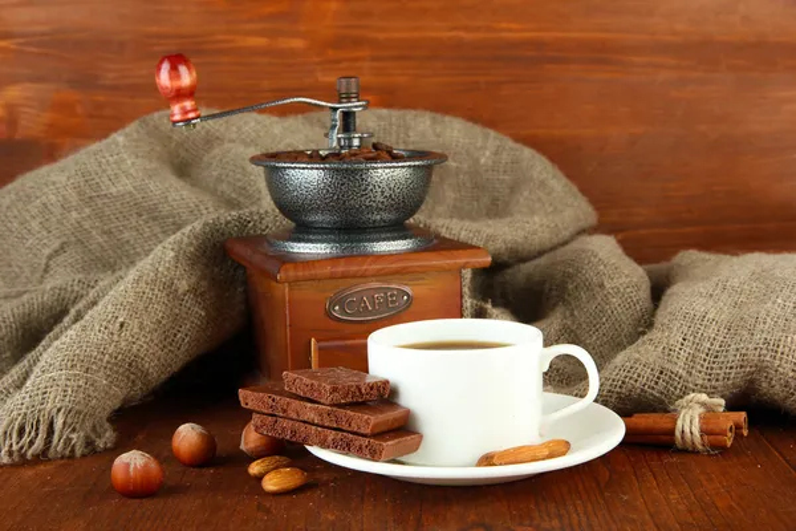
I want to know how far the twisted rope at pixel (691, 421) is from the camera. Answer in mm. Around 843 millimetres.
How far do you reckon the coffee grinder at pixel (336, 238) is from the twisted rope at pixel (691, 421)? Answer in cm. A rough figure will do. Around 21 centimetres.
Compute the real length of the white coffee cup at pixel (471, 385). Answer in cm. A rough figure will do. Around 10 centimetres.
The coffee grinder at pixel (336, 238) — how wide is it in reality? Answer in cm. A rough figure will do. Around 12 centimetres.
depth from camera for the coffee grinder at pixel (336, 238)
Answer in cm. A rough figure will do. Around 92 centimetres.
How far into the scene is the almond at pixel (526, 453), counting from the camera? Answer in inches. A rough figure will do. Around 30 inches.
